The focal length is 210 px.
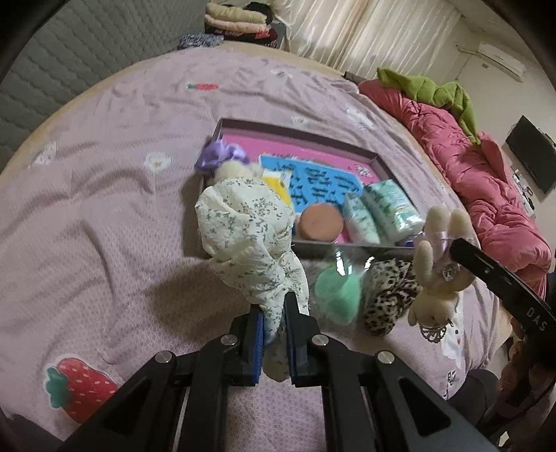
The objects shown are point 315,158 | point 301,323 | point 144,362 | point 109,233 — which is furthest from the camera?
point 315,158

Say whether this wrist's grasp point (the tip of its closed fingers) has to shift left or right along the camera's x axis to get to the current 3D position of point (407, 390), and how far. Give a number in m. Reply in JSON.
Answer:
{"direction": "right", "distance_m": 0.044}

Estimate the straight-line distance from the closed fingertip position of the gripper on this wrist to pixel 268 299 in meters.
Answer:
0.032

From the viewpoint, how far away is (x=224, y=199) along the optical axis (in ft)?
0.315

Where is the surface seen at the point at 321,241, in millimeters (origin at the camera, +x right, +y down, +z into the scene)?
(40, -1, 182)

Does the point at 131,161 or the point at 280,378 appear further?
the point at 131,161

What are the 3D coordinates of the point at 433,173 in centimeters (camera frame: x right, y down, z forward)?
(51.1, -22.4, 52.3)

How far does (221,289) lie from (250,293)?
0.073 m

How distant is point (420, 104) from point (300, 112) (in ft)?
2.649

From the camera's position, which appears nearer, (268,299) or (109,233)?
(268,299)

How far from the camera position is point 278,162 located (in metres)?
0.289

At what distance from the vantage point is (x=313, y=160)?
0.318 m

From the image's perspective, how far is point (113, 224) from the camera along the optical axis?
0.157 m

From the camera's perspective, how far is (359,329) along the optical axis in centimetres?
18.9

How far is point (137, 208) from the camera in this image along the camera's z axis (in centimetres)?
18.4

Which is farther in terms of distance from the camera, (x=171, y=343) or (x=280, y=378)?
(x=171, y=343)

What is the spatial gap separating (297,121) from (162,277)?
1.236ft

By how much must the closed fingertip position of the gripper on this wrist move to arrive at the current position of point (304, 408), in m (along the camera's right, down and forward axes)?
(0.024, 0.098, 0.003)

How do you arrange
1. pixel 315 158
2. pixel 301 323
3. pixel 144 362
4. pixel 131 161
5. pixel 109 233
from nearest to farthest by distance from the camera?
pixel 301 323 → pixel 144 362 → pixel 109 233 → pixel 131 161 → pixel 315 158

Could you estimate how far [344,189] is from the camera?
29.4 cm

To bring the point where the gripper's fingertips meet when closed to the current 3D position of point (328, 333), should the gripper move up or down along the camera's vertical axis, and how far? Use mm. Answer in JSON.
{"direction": "down", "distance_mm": 48}

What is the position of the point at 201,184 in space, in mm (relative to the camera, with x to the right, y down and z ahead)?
(-68, -54, 183)

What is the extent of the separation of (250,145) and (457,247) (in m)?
0.290

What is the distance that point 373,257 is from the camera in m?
0.218

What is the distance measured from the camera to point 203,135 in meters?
0.277

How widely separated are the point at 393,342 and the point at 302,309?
6.22 inches

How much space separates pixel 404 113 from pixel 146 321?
1161 millimetres
